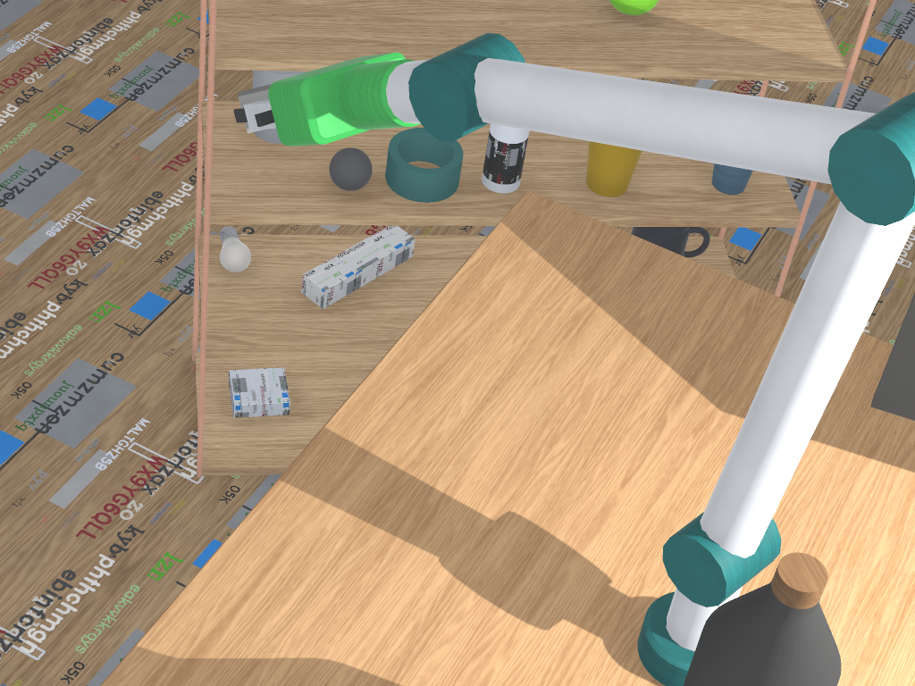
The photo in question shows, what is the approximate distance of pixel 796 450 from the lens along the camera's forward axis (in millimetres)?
1191

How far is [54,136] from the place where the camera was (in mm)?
3187

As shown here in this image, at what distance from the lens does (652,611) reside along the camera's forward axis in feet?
4.509

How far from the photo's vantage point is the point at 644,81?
1153mm

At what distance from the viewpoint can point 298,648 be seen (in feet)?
4.438

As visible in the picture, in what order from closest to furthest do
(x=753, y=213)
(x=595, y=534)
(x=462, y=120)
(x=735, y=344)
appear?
(x=462, y=120)
(x=595, y=534)
(x=735, y=344)
(x=753, y=213)

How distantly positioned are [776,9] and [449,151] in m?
0.470

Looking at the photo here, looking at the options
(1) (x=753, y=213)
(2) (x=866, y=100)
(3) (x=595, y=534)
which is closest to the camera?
(3) (x=595, y=534)

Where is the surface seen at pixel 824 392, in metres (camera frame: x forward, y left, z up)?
(1.149, -0.235, -0.032)

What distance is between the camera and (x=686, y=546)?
50.39 inches

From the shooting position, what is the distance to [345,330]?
2.536 metres

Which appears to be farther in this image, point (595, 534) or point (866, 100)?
point (866, 100)

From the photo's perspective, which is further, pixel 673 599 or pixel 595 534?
pixel 595 534

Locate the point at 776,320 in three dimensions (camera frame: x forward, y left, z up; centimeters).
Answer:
(169.0, -30.0, 2.1)

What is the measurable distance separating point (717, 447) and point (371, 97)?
0.462 meters

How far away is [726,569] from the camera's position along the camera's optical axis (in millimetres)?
1266

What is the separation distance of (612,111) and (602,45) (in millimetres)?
1135

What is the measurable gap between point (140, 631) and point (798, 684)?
1.517m

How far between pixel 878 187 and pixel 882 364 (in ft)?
2.220

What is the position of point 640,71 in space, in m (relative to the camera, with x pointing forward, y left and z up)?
(2.240, -0.228, 0.338)

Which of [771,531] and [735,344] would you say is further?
[735,344]

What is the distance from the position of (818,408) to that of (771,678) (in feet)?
0.617

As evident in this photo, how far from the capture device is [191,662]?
1332 mm
